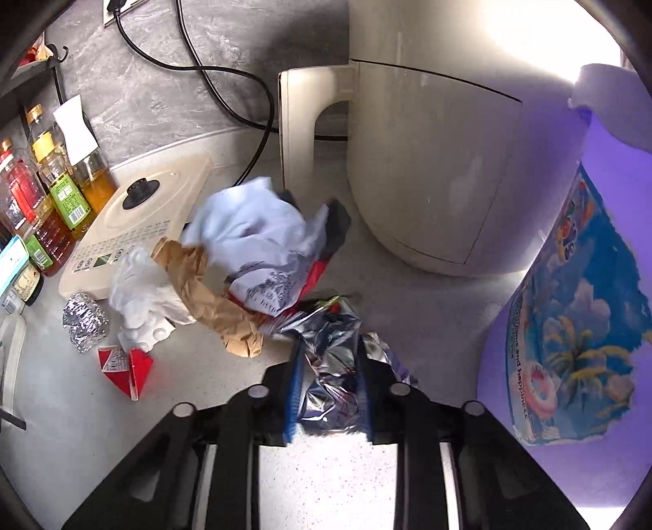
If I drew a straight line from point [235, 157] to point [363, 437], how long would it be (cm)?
My estimate is 34.2 centimeters.
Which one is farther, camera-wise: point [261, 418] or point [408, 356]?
Point [408, 356], I'd say.
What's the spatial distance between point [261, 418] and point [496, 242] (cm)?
They're about 15.7 centimeters apart.
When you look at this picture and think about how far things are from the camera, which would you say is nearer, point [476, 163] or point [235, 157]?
Point [476, 163] is closest.
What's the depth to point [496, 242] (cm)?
Maybe 13.0 centimeters.
